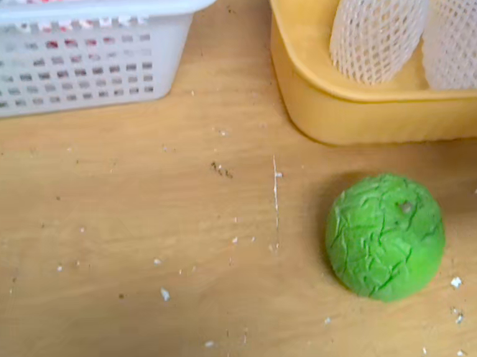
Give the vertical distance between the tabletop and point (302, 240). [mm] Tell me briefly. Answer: Its height is 0 mm.
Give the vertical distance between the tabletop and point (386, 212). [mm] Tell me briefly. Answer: Its height is 58 mm.
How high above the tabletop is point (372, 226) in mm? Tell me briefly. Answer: Its height is 54 mm.
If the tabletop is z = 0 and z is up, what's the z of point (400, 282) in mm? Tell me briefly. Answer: It's 38 mm up.
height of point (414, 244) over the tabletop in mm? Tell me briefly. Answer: Its height is 56 mm.
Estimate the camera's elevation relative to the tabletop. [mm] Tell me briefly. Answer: It's 244 mm up.
